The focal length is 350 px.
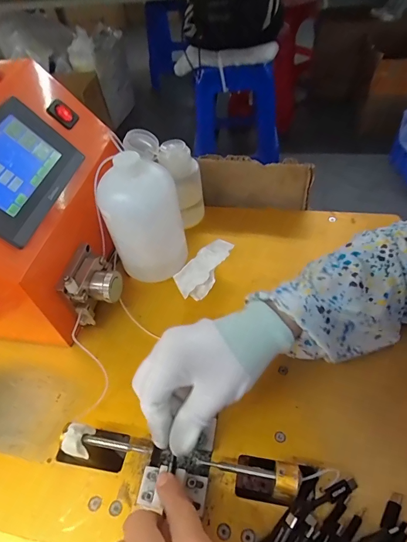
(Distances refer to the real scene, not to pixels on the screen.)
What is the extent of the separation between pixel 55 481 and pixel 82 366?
0.326ft

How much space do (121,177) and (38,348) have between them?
0.199 m

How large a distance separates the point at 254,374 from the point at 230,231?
0.778 ft

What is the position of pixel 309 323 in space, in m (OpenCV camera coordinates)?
(0.080, 0.039, 0.264)

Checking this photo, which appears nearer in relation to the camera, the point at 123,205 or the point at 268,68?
the point at 123,205

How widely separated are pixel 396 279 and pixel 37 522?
350mm

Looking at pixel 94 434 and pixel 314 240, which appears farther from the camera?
pixel 314 240

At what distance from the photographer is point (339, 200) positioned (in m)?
1.611

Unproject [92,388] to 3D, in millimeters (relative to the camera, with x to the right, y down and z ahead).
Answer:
(-107, 114, 338)

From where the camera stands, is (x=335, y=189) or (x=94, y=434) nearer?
(x=94, y=434)

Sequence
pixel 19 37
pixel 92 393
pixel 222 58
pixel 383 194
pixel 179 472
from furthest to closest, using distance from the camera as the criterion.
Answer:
pixel 19 37
pixel 383 194
pixel 222 58
pixel 92 393
pixel 179 472

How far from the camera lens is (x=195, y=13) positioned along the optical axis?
1.191m

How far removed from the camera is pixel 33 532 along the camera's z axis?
26.9 centimetres

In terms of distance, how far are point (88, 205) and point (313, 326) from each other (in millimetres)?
260

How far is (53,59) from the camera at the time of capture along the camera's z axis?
1838 mm

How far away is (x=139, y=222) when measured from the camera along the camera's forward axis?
1.171ft

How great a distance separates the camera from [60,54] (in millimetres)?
1838

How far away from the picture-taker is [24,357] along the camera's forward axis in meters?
0.366

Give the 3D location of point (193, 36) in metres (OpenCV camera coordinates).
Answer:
(-0.038, -0.863, 1.288)

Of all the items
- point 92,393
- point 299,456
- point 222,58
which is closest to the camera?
point 299,456

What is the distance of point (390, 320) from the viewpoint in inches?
11.79

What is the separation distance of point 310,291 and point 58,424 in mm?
254

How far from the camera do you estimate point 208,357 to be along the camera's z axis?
25.0cm
